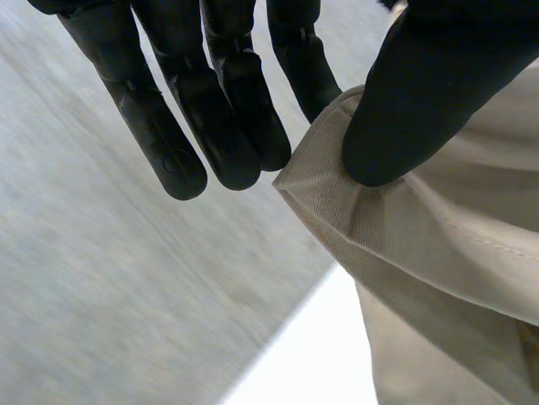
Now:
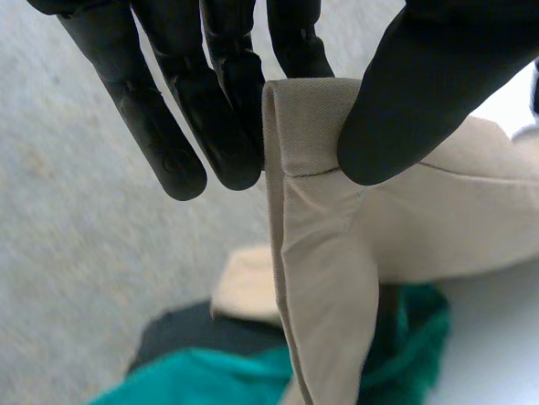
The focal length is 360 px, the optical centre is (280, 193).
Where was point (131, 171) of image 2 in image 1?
[85, 290]
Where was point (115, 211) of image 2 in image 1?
[62, 340]
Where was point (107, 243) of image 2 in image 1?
[48, 381]
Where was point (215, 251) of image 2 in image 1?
[180, 380]
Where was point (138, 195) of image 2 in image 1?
[91, 318]
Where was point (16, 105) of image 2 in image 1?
out of view
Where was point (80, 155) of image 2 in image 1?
[27, 276]
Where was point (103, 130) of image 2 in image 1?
[57, 246]
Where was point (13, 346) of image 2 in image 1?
out of view
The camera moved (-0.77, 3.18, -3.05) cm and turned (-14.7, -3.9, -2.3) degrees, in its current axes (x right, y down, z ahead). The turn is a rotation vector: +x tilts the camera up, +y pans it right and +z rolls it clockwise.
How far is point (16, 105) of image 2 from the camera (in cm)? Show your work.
In image 1: out of view, so can't triangulate
Depth by eye ≈ 57.6 cm
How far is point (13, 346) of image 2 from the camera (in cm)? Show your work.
In image 1: out of view, so can't triangulate
Depth by eye ≈ 59.1 cm
